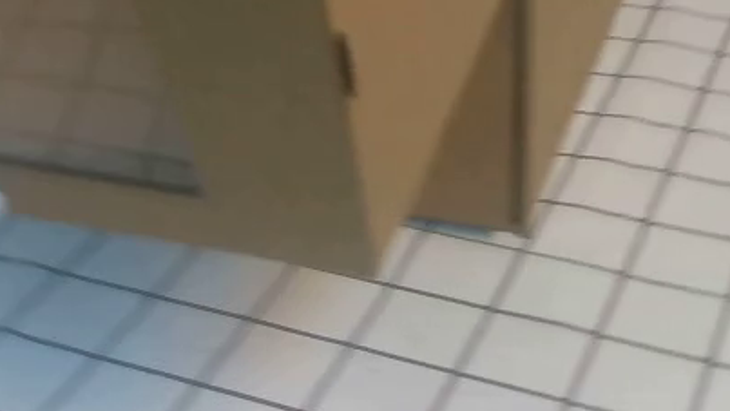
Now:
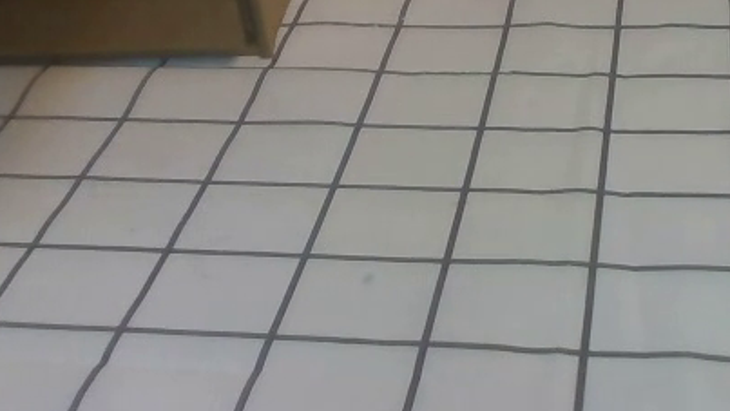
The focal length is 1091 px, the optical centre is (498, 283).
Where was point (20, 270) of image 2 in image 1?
out of view
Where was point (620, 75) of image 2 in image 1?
out of view
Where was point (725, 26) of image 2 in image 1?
out of view
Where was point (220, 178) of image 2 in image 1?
[471, 370]
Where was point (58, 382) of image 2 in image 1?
out of view
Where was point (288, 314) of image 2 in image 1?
out of view
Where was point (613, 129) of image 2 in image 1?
out of view
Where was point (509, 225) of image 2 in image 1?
out of view
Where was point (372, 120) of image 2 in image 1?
[612, 330]
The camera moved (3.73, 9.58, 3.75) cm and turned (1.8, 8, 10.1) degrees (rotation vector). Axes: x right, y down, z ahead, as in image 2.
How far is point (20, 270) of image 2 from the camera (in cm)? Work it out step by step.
Match in image 1: out of view, so can't triangulate
Depth ≈ 37.2 cm
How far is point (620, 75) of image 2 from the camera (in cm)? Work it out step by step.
Match in image 1: out of view, so can't triangulate
Depth ≈ 44.3 cm
